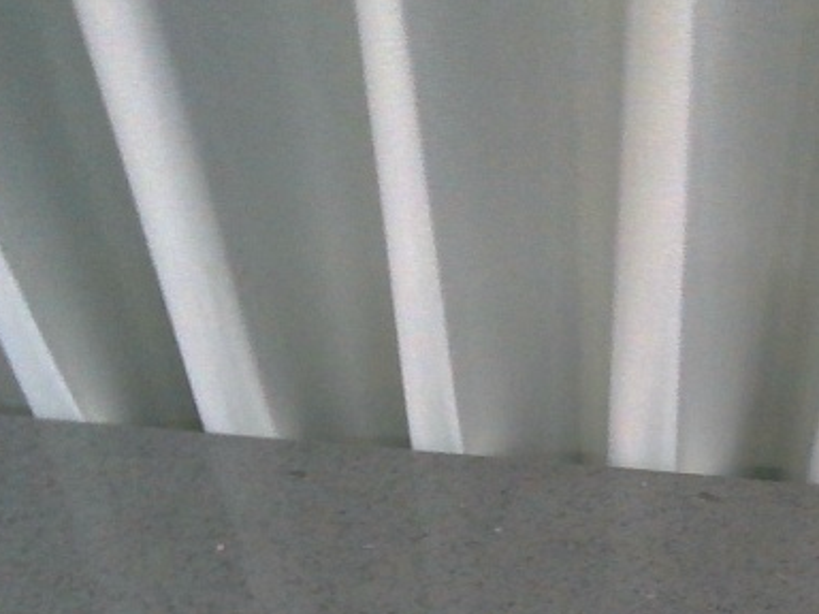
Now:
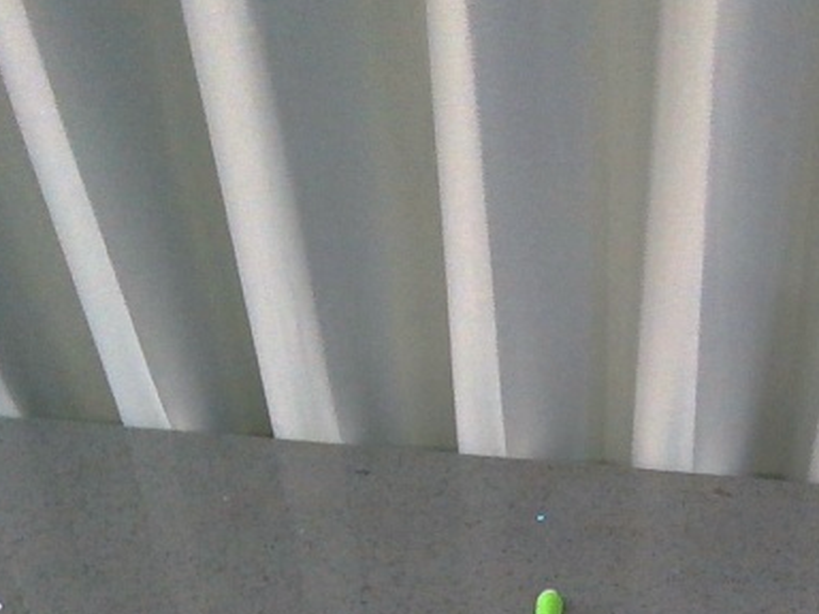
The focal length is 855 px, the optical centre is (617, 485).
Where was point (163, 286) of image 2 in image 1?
[62, 260]
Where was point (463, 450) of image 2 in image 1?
[415, 446]
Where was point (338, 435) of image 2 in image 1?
[272, 429]
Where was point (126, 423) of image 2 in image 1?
[36, 413]
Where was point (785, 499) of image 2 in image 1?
[781, 505]
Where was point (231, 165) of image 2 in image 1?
[122, 116]
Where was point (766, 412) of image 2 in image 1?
[760, 404]
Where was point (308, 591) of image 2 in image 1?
out of view
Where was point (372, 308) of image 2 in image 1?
[305, 284]
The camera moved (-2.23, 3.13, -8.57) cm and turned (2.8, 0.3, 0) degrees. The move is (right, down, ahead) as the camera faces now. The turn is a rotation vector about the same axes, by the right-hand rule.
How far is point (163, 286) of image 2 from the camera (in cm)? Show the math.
Match in image 1: (62, 260)
Lens distortion: small
Without the rotation = (62, 260) rotated by (-2.8, -0.3, 0) degrees = (62, 303)
Shift in x = 62 − 163 = -101 px
Pixels from centre = 62 − 617 = -555 px
Depth = (focal length × move right − pixels from centre × move ahead) ÷ shift = (855 × (-2.23) − (-555) × (-8.57)) ÷ (-101) = (-1906.65 − 4756.35) ÷ (-101) = -6663 ÷ (-101) = 66.0 cm
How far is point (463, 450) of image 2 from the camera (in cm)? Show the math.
Match in image 1: (415, 446)
Lens distortion: small
Without the rotation = (415, 446) rotated by (-2.8, -0.3, 0) degrees = (410, 488)
Shift in x = 410 − 463 = -53 px
Pixels from centre = 410 − 617 = -207 px
Depth = (focal length × move right − pixels from centre × move ahead) ÷ shift = (855 × (-2.23) − (-207) × (-8.57)) ÷ (-53) = (-1906.65 − 1773.99) ÷ (-53) = -3680.64 ÷ (-53) = 69.4 cm
